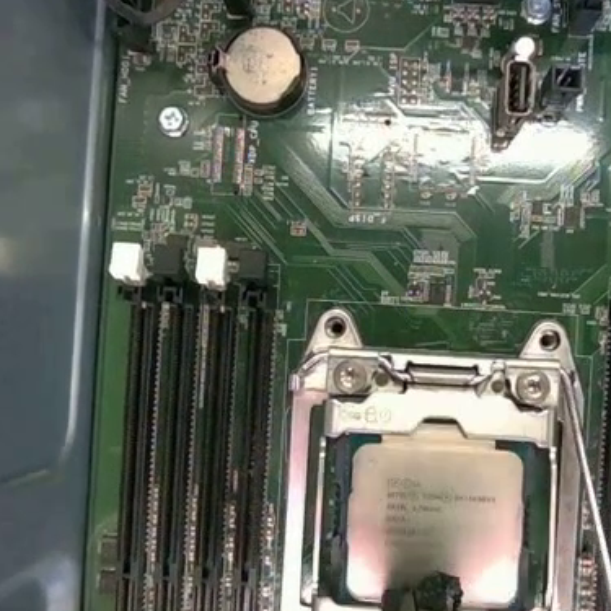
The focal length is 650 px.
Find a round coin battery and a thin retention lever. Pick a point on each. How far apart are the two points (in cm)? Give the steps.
Round coin battery: pixel (261, 67), depth ≈ 16.6 cm
Thin retention lever: pixel (592, 504), depth ≈ 16.8 cm
Gap across the image ≈ 14.2 cm
Depth gap = 16.8 − 16.6 = 0.2 cm
Distance = √(gap across the image² + depth gap²) = √(14.2² + 0.2²) = 14.2 cm
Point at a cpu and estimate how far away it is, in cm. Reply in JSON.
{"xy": [437, 497], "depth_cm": 16.2}
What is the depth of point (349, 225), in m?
0.17
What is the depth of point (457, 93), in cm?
17.2
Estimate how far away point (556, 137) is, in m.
0.17
